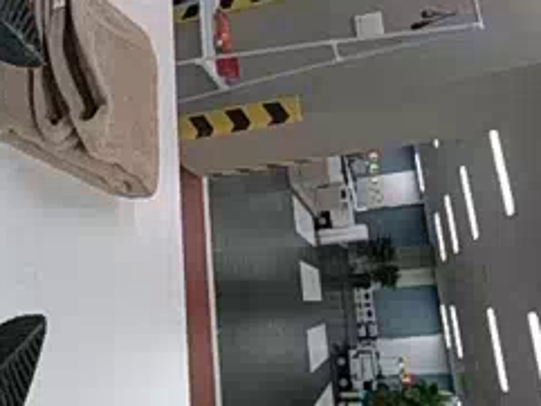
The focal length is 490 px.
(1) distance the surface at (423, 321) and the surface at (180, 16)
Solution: 514.6 in
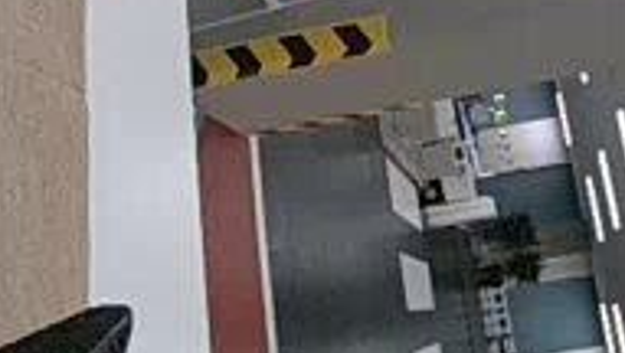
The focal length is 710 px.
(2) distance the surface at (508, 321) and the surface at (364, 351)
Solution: 229.7 in
